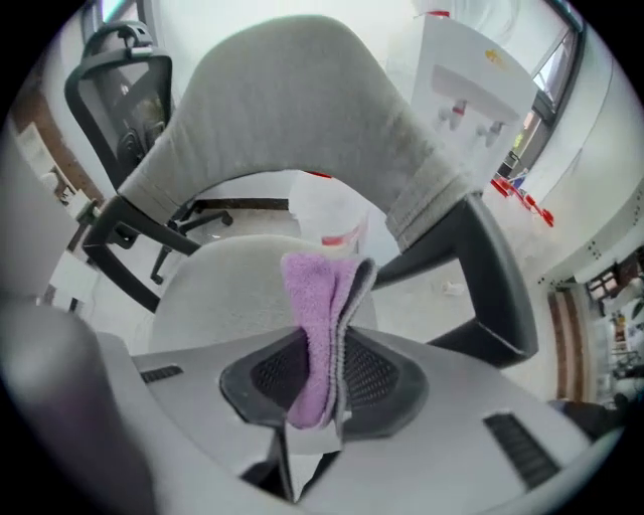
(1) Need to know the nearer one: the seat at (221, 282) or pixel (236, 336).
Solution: Pixel (236, 336) is closer to the camera.
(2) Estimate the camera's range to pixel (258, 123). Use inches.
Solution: Its depth is about 7.1 inches.
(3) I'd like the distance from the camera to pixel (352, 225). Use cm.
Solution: It's 52.9 centimeters away.
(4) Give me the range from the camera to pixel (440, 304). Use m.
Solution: About 0.634 meters.
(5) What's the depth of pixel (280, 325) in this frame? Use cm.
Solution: The depth is 20.5 centimeters.
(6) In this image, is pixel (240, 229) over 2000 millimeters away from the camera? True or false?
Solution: False
